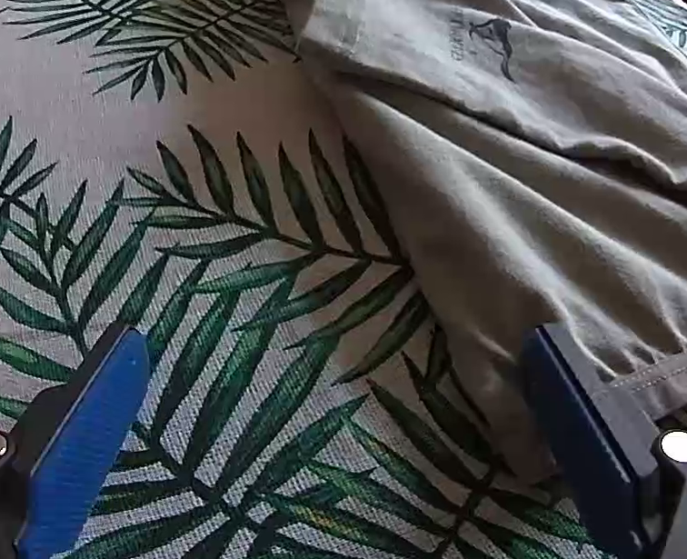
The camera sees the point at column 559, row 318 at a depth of 12.0 centimetres.
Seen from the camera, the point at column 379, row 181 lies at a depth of 15.4 centimetres.
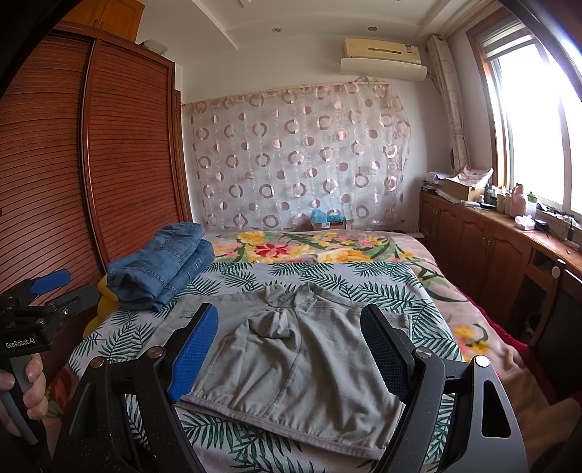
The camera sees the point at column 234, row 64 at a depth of 169.8 centimetres.
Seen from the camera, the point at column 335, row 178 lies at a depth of 201.4 centimetres.
